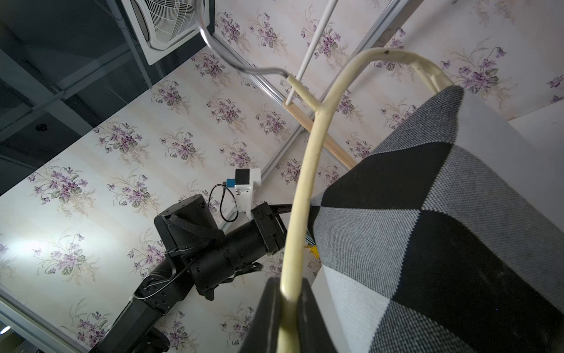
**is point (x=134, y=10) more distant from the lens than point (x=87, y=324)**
yes

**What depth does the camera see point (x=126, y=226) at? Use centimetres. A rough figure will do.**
65 cm

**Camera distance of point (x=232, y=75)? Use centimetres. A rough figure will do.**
90 cm

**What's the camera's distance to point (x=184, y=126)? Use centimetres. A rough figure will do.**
79 cm

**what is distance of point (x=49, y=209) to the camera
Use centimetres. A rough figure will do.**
60 cm

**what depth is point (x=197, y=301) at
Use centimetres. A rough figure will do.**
66 cm

